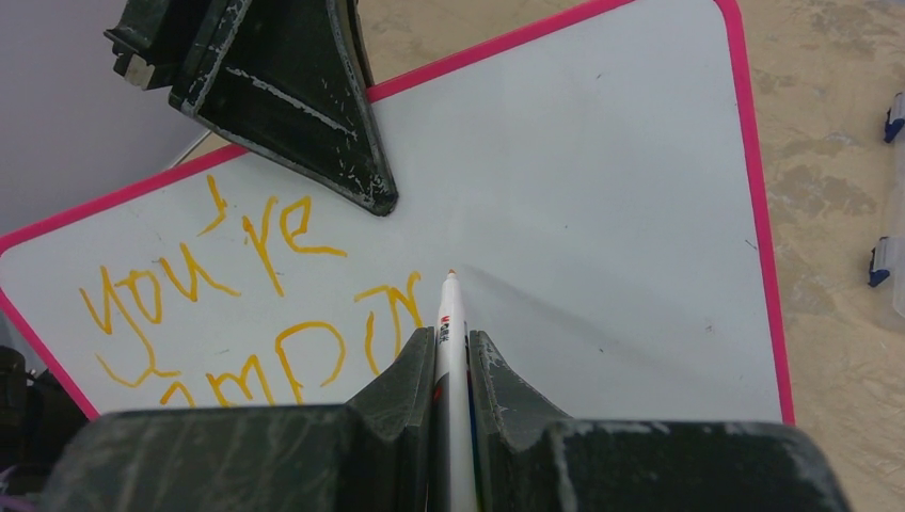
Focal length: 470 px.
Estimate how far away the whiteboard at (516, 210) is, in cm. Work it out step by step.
Physical span ≈ 29.2 cm
Endpoints: (73, 210), (765, 210)
Span in the image = 765 - 73 = 692 px
Depth = focal length × physical span / span in the image = 470 × 29.2 / 692 = 19.8 cm
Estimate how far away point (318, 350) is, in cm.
21.8
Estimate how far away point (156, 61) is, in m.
0.139
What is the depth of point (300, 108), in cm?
16.8
